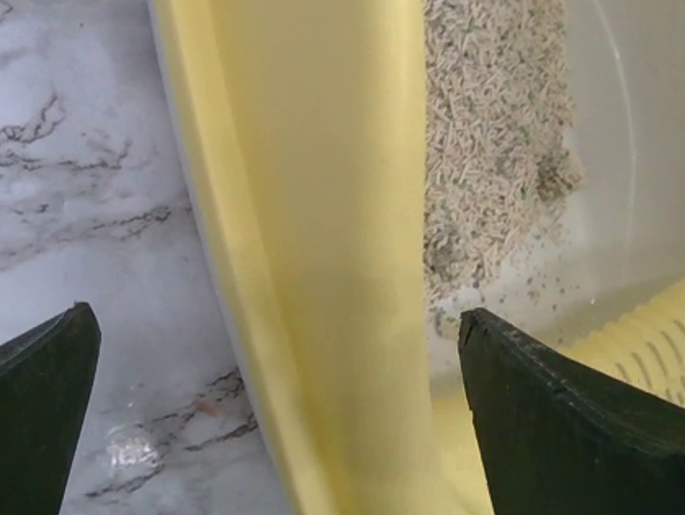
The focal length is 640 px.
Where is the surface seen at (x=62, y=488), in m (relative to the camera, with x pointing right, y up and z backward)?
(-0.057, -0.047, -0.127)

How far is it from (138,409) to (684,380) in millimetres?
234

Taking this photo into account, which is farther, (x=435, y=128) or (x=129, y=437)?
(x=435, y=128)

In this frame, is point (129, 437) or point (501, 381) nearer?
point (501, 381)

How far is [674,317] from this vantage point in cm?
30.2

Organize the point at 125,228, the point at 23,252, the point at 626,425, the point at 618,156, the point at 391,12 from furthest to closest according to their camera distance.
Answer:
the point at 618,156 → the point at 125,228 → the point at 23,252 → the point at 391,12 → the point at 626,425

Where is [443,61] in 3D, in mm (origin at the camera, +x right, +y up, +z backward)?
(48, 94, -306)

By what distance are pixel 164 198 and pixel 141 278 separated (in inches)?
1.33

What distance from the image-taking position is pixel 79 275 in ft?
0.77

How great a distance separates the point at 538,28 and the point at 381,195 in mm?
249

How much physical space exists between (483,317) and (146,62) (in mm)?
185

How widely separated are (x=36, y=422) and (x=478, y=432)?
0.09 m

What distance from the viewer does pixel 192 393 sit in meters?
0.26

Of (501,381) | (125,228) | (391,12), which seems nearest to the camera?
(501,381)

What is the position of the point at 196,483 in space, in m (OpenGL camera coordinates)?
(-0.059, -0.091, -0.257)

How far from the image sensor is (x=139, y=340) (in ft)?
0.81

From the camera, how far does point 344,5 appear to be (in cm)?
14.6

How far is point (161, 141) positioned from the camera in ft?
0.84

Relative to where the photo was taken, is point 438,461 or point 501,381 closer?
point 501,381

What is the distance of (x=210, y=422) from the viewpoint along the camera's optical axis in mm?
261

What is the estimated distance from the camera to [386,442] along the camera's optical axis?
0.18 m

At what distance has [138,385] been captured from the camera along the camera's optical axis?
0.25 m

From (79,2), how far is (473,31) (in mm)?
185
